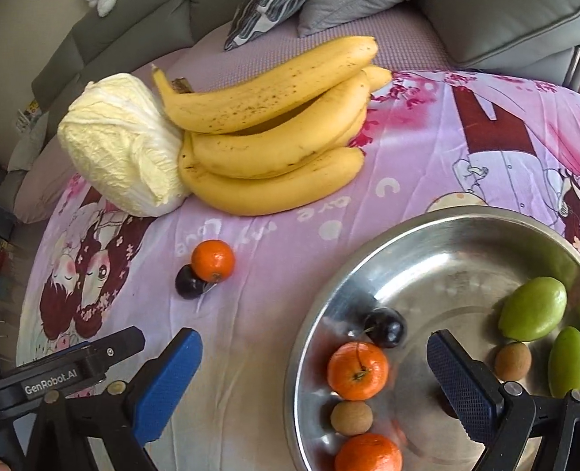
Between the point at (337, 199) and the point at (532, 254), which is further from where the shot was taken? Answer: The point at (337, 199) is more distant.
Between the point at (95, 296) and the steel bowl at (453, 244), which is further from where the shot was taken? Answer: The point at (95, 296) is more distant.
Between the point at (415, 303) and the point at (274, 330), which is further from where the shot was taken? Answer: The point at (274, 330) is more distant.
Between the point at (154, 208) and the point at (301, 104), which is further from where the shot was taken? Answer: The point at (154, 208) is more distant.
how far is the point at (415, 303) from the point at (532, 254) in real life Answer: I get 9.6 centimetres.
